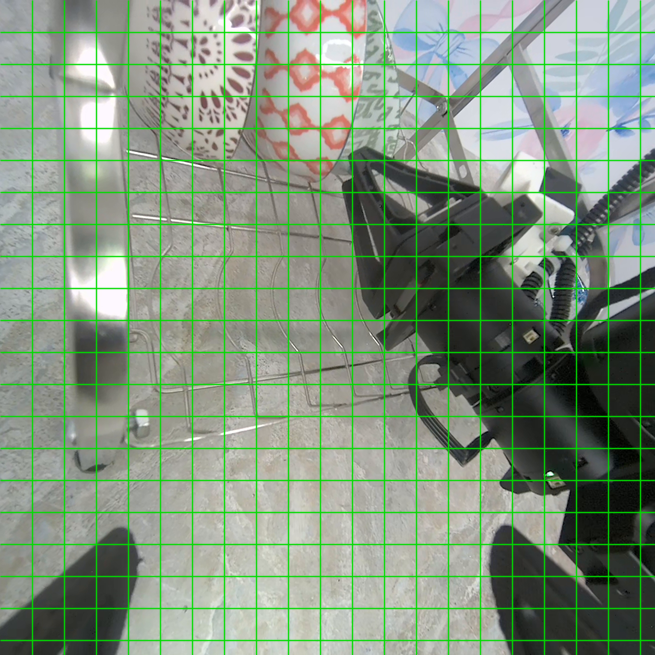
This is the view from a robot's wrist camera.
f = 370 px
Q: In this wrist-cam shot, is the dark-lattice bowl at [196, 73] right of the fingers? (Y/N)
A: N.
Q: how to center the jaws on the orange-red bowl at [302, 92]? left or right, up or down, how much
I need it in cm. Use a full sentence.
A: Lining up the fingers on the orange-red bowl at [302, 92] means moving them 0.3 centimeters to the left and 10.8 centimeters up.
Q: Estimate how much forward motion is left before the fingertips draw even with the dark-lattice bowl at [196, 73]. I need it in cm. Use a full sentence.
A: Only counting the approach direction, the dark-lattice bowl at [196, 73] is forward of the fingertip plane by 13.3 centimeters.
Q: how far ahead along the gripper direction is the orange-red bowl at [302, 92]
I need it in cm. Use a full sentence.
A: Counting only the direction the gripper points, the orange-red bowl at [302, 92] is ahead of the jaw tips by 15.5 centimeters.
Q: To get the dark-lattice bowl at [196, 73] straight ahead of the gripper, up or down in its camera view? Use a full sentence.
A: To be aimed dead at the dark-lattice bowl at [196, 73], I should move in my camera view up.
